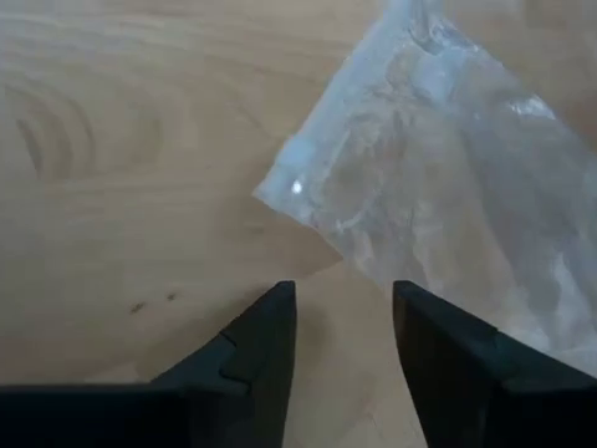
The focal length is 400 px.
The distance between the lens and the point at 542,132 is 0.241 meters.
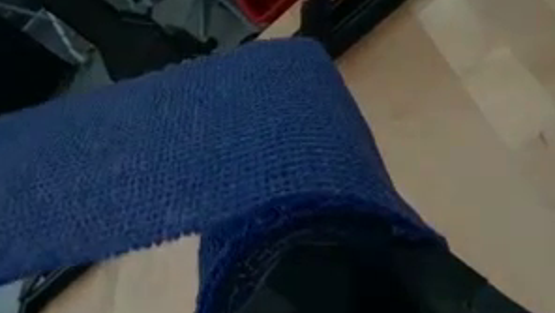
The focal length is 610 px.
The distance between the lens and the point at 501,107 is 0.425 meters.
